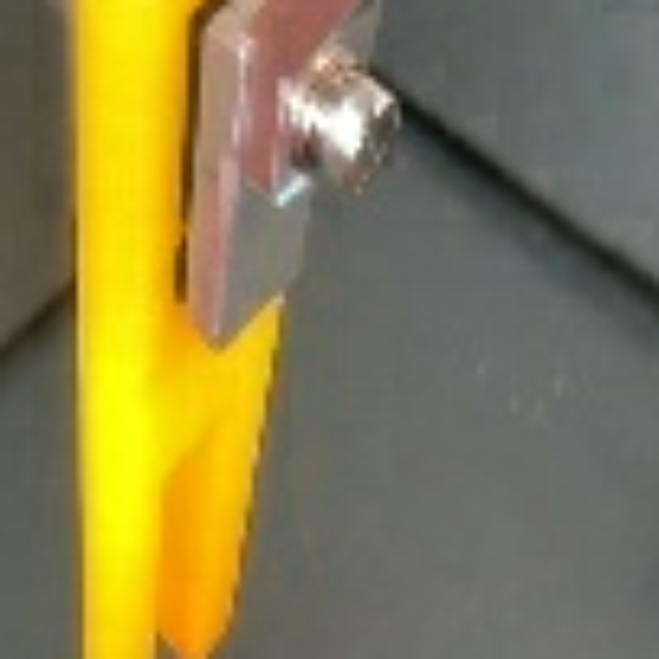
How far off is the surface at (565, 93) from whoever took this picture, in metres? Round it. 0.37 metres
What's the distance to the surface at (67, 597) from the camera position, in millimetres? 281 millimetres
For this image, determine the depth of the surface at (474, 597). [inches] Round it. 12 inches
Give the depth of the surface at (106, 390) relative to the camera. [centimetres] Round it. 16 centimetres
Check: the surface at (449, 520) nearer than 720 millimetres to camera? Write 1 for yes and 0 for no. 1
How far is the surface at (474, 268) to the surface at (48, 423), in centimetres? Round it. 15 centimetres
